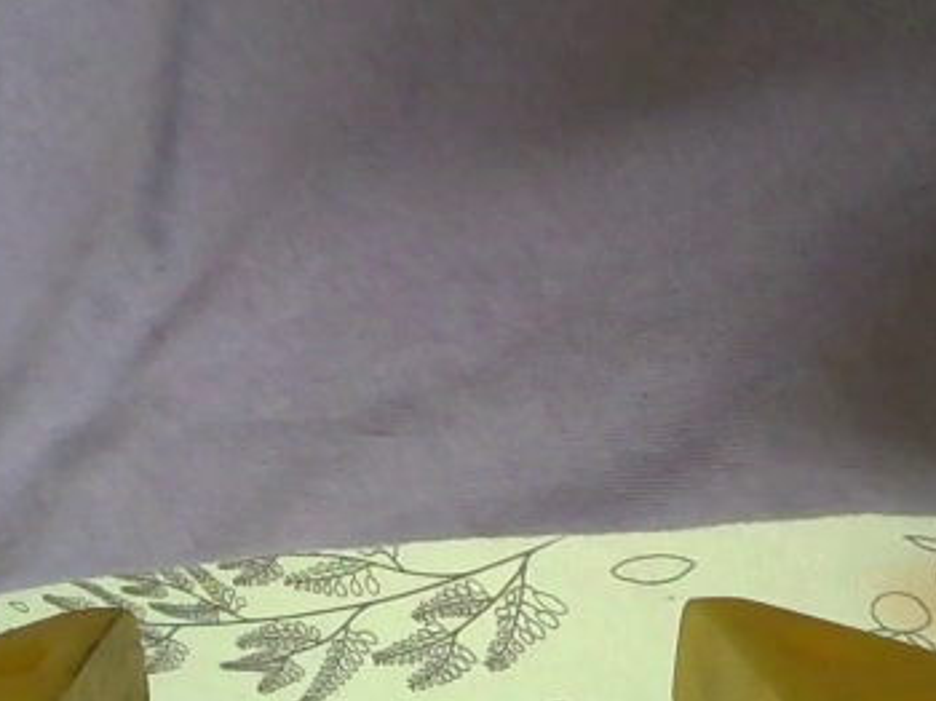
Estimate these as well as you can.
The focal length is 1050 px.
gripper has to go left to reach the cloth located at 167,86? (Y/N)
Y.
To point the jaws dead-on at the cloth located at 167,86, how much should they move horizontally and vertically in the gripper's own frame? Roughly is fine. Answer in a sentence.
The sideways and vertical offset from the gripper's axis to the cloth located at 167,86 is 3 cm to the left and 3 cm up.
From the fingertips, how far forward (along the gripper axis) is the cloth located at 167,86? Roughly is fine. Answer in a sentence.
The remaining forward travel before the fingers are even with the cloth located at 167,86 is 8 cm.
